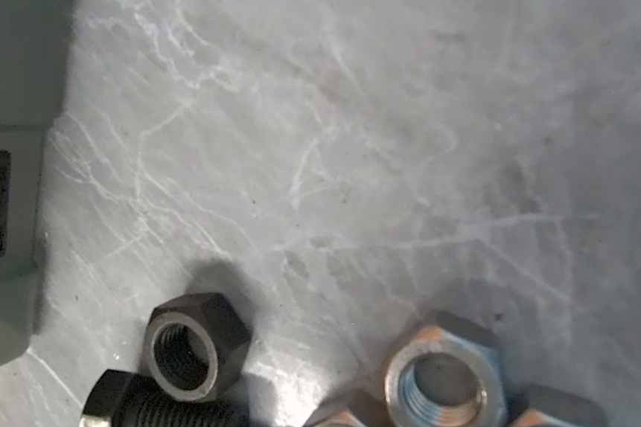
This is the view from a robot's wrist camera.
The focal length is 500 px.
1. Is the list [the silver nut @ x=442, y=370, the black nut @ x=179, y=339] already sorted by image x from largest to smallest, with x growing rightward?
yes
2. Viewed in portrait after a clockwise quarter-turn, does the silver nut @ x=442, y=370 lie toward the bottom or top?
bottom
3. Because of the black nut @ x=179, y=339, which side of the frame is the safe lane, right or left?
right
